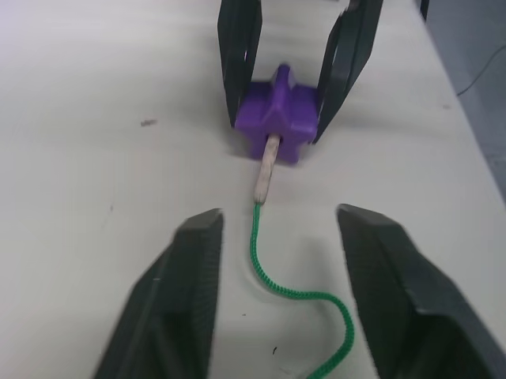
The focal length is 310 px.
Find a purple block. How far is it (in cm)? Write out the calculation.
Position in the image: (280, 106)
Edges: (240, 107), (317, 117)
Span in pixels = √((317 − 240)² + (117 − 107)²) = 78 px
Real span ≈ 3.1 cm
Distance from the camera = focal length × real span ÷ span in pixels = 310 × 3.1 ÷ 78 = 12.3 cm
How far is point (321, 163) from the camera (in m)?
0.139
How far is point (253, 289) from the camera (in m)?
0.105
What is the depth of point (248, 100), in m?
0.128
